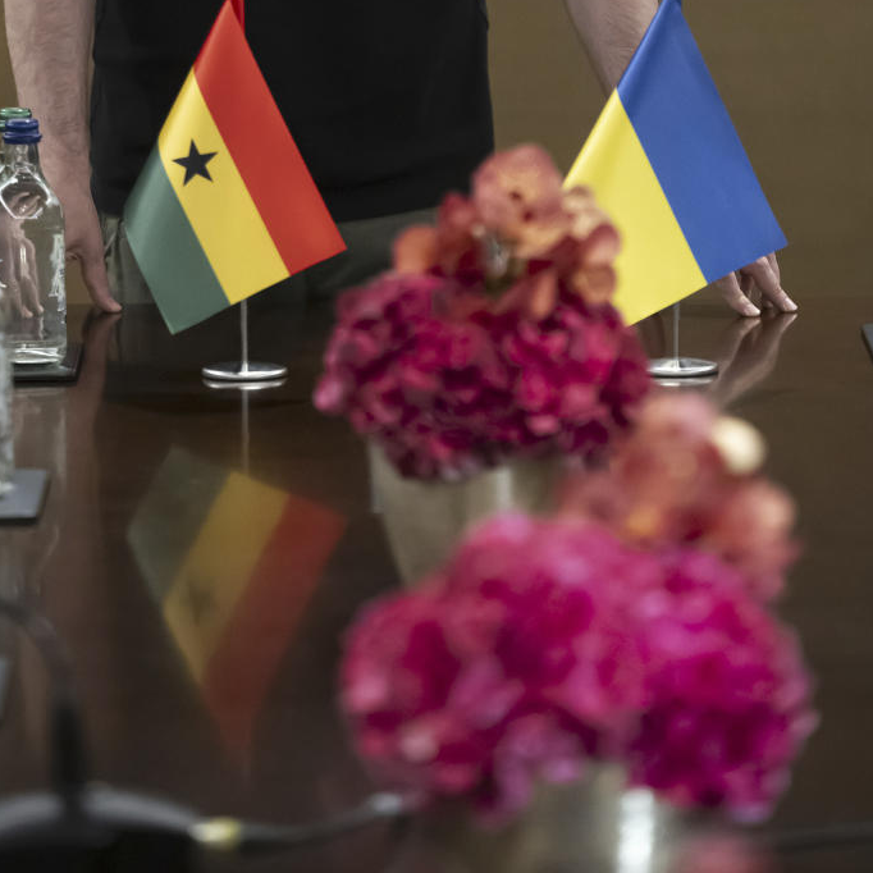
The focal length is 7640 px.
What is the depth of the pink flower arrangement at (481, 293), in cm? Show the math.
Edges: (615, 229), (390, 462)
Physical size ≈ 21.6 cm
Size in pixels = sqrt((615 - 390)^2 + (462 - 229)^2) = 324 px
Depth = focal length * physical size / size in pixels = 7640 * 21.6 / 324 = 509.3 cm
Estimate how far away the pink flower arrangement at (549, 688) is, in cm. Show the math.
Edges: (341, 661), (807, 676)
Physical size ≈ 21.9 cm
Size in pixels = sqrt((807 - 341)^2 + (676 - 661)^2) = 466 px
Depth = focal length * physical size / size in pixels = 7640 * 21.9 / 466 = 359.0 cm
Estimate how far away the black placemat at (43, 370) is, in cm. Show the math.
Edges: (12, 380), (82, 357)
Physical size ≈ 5.5 cm
Size in pixels = sqrt((82 - 12)^2 + (380 - 357)^2) = 74 px
Depth = focal length * physical size / size in pixels = 7640 * 5.5 / 74 = 567.8 cm
